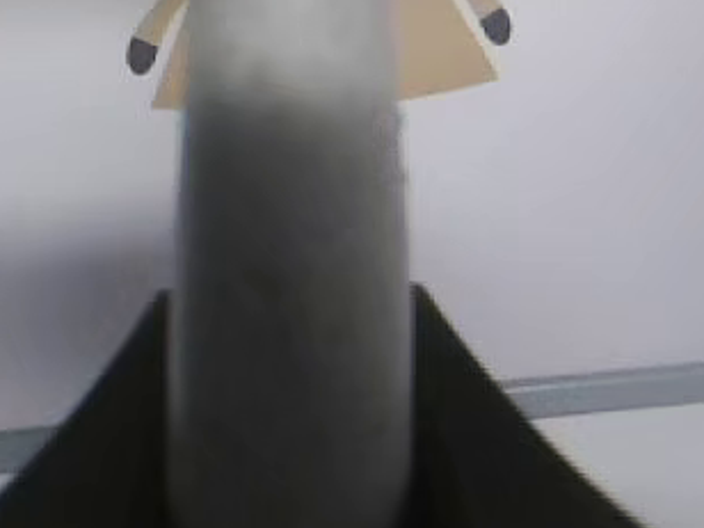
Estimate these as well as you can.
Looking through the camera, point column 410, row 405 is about 9.5 centimetres away.
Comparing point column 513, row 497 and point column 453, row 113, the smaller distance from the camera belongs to point column 513, row 497.
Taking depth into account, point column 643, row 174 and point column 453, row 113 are 3.6 centimetres apart.
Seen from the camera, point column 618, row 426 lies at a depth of 21.9 centimetres.
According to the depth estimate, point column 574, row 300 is 20.5 centimetres from the camera.
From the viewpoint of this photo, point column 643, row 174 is 20.0 centimetres away.
